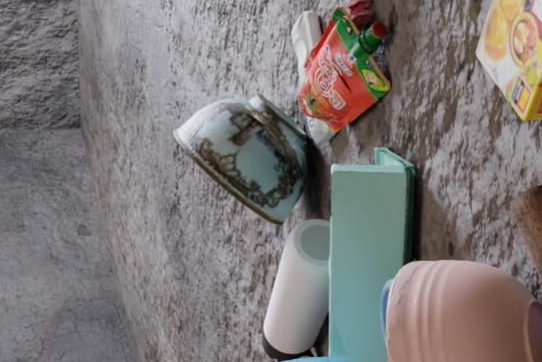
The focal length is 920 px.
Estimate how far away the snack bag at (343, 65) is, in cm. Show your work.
Edges: (338, 7), (337, 131)
True span ≈ 11.5 cm
Apparent span = √((338 - 337)² + (131 - 7)²) = 124 px
Depth = focal length × true span / apparent span = 920 × 11.5 / 124 = 85.3 cm
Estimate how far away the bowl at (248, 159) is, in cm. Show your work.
Edges: (192, 115), (297, 202)
True span ≈ 15.2 cm
Apparent span = √((297 - 192)² + (202 - 115)²) = 136 px
Depth = focal length × true span / apparent span = 920 × 15.2 / 136 = 102.8 cm
